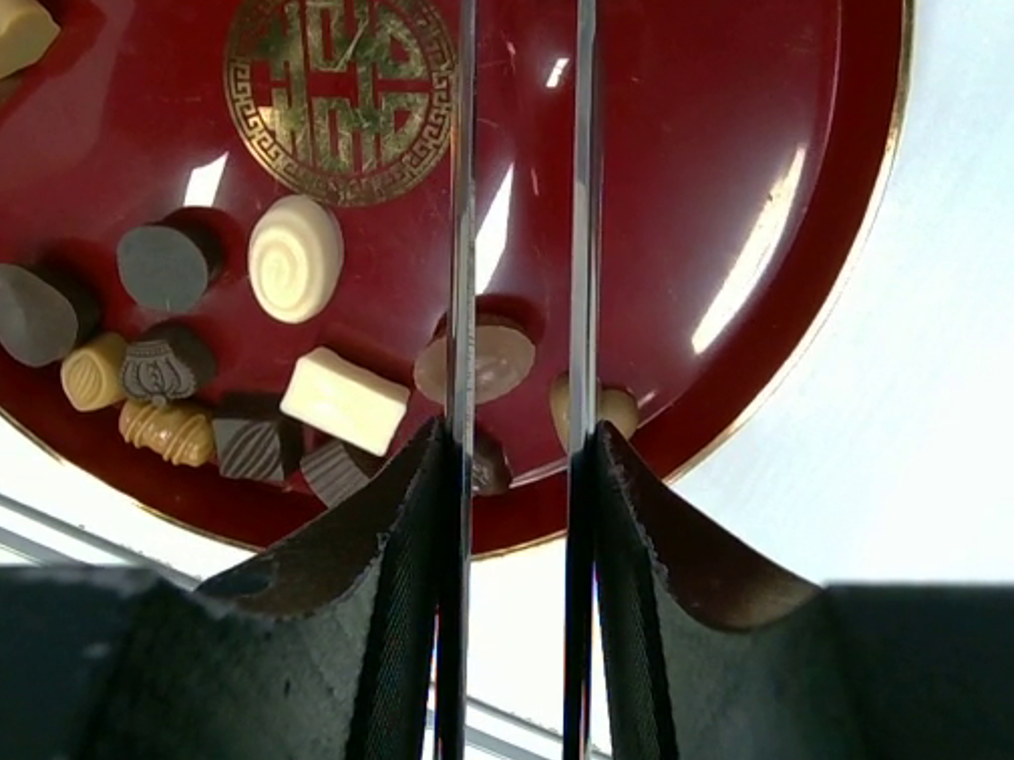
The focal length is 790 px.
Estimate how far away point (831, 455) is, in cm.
26.0
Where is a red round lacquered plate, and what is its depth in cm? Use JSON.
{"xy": [753, 71], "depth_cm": 21.8}
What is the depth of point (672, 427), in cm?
24.7
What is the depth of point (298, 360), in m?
0.243
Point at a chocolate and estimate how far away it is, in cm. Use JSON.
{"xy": [41, 312], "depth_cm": 24.0}
